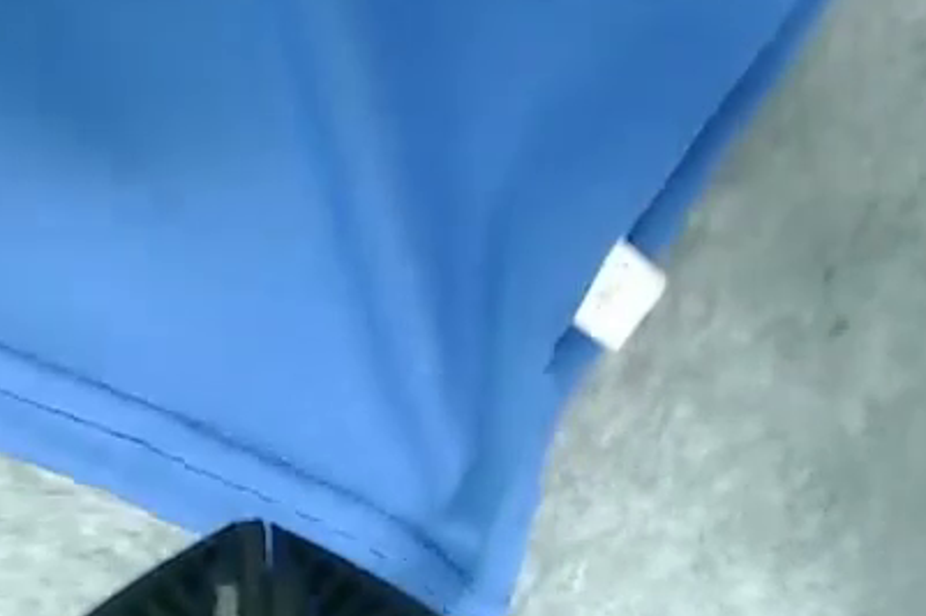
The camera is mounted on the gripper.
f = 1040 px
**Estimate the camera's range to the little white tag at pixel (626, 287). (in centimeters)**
Estimated at 18.0 centimeters.

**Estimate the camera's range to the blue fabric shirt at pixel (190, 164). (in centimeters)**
Estimated at 16.8 centimeters.

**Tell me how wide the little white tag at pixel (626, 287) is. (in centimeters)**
Approximately 1.6 centimeters.

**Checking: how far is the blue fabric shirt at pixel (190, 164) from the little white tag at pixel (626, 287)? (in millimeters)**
Straight line: 77 millimeters.

